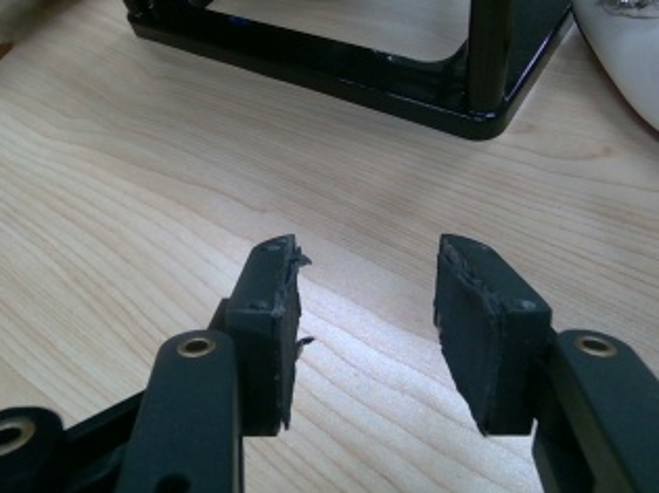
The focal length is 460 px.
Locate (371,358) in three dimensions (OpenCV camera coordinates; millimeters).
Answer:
(15, 41, 166)

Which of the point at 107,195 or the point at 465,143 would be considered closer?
the point at 465,143

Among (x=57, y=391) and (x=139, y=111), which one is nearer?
(x=57, y=391)

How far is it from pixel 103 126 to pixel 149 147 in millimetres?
44

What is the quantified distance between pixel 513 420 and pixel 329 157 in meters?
0.165

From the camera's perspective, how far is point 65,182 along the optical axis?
9.97 inches

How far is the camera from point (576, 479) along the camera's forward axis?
2.40 inches

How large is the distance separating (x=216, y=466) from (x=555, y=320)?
0.470 ft

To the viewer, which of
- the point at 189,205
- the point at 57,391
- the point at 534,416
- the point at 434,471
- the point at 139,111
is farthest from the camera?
the point at 139,111

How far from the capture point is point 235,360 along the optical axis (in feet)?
0.222

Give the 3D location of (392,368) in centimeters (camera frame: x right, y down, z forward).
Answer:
(2.2, 4.4, 16.2)

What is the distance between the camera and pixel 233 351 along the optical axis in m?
0.069

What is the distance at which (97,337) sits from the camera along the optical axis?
0.641ft

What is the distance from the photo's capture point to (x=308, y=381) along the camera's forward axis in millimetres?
166

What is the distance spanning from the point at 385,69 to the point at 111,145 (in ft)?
0.527

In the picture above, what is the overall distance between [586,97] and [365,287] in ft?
0.454

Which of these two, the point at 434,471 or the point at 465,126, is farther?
the point at 465,126

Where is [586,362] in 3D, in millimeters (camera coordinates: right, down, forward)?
(37, 17, 64)

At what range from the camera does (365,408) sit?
157 mm

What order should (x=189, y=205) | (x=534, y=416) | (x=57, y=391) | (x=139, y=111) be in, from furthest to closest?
(x=139, y=111) > (x=189, y=205) > (x=57, y=391) > (x=534, y=416)

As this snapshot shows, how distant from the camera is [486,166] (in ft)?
0.657

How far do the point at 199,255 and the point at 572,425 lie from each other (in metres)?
0.174

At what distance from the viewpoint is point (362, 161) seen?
21.7 cm
